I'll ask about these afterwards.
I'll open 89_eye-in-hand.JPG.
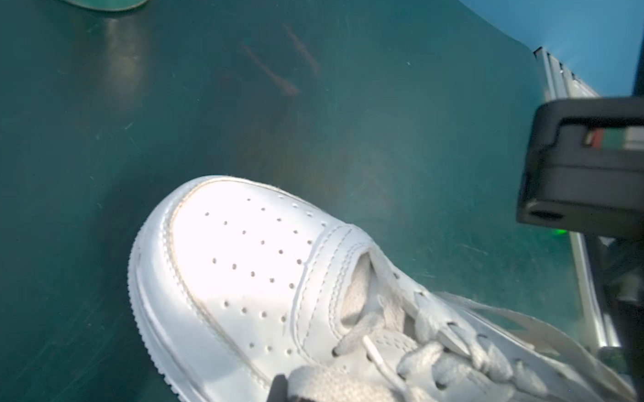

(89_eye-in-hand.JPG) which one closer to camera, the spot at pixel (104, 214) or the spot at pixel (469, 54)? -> The spot at pixel (104, 214)
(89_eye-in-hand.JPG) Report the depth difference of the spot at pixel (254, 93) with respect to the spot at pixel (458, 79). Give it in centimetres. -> -16 cm
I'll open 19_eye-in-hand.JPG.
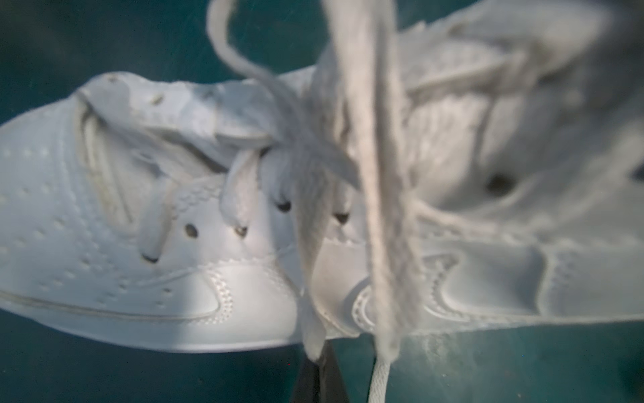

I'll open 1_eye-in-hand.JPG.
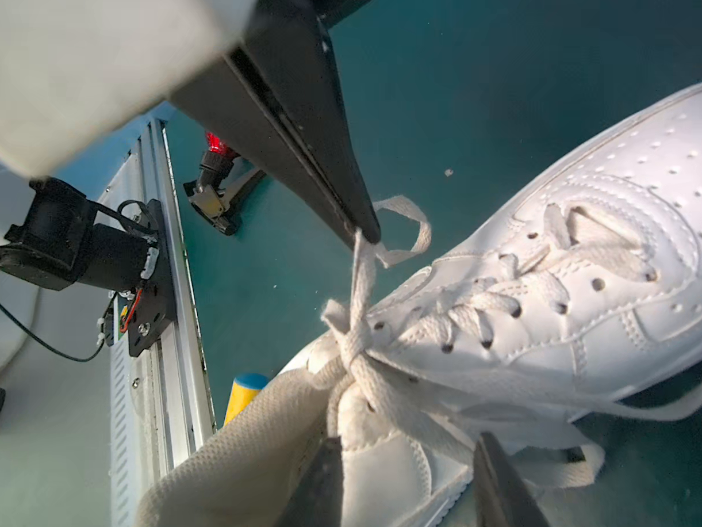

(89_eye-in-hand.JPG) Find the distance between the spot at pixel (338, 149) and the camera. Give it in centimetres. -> 23 cm
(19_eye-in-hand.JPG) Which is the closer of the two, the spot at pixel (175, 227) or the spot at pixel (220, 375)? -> The spot at pixel (175, 227)
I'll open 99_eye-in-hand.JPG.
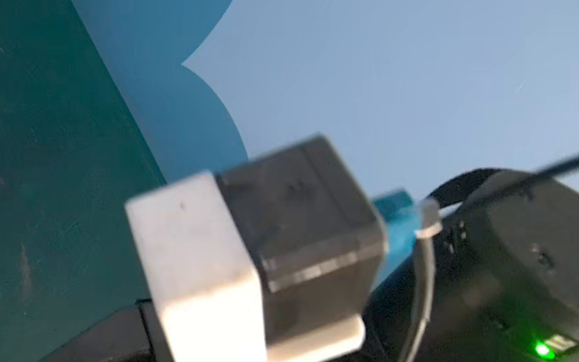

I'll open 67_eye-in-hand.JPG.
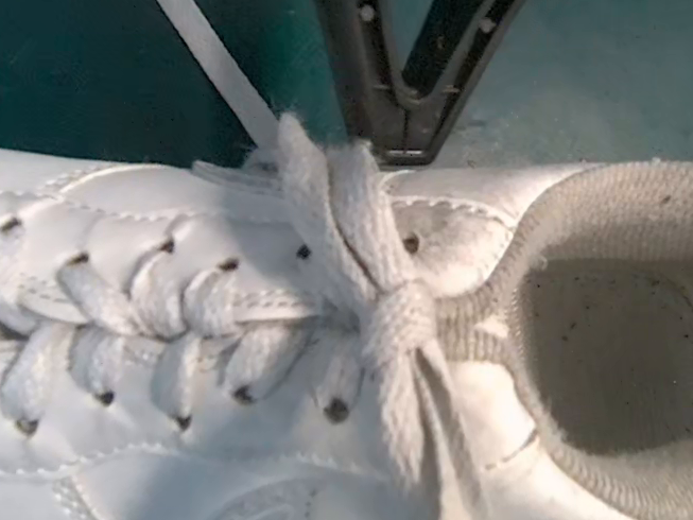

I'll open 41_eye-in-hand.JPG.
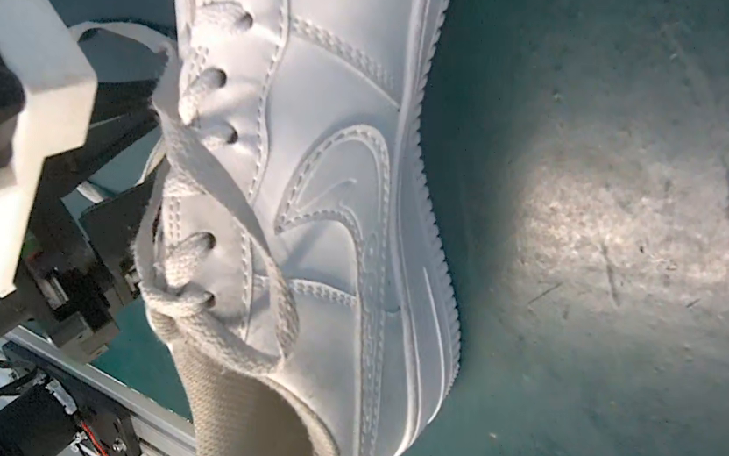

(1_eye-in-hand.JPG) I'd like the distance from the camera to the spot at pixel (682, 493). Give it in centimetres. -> 14 cm
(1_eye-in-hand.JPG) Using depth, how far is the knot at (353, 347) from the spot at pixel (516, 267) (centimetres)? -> 6 cm
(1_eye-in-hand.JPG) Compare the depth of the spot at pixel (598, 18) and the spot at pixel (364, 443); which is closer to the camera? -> The spot at pixel (364, 443)
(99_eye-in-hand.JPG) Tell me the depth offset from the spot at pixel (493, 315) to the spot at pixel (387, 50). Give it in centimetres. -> 45 cm
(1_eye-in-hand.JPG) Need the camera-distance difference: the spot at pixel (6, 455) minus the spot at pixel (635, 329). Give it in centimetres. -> 50 cm
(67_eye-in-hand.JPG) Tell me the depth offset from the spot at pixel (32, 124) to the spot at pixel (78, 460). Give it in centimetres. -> -7 cm
